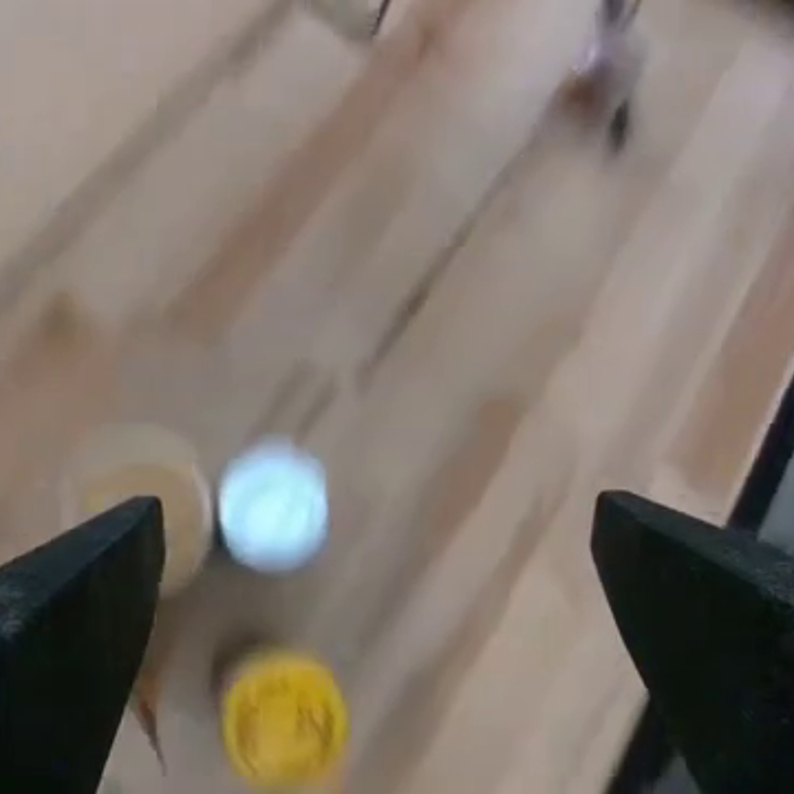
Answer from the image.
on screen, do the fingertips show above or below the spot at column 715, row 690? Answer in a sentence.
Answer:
The fingertips appear above the spot at column 715, row 690 in the image.
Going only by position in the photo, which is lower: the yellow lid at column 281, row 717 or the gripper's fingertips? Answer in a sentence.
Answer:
In the photo, the yellow lid at column 281, row 717 appears lower than the gripper's fingertips.
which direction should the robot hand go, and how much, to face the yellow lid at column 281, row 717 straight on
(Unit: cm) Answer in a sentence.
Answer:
The planar move that aligns the end effector with the yellow lid at column 281, row 717 is 1.9 cm to the left and 14.6 cm down.
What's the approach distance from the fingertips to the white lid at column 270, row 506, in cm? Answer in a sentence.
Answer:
The gripper's remaining advance to be level with the white lid at column 270, row 506 is 15.5 cm.
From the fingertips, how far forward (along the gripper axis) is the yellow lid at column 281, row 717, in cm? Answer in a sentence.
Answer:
The forward offset of the yellow lid at column 281, row 717 from the gripper's fingertips along the tool axis is 11.3 cm.
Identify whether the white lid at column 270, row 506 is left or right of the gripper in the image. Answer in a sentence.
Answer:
The side of the gripper that the white lid at column 270, row 506 is on is the left.
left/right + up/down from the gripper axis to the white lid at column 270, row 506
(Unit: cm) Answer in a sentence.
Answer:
The alignment correction needed for the white lid at column 270, row 506 in the gripper frame is 2.4 cm to the left and 7.9 cm down.
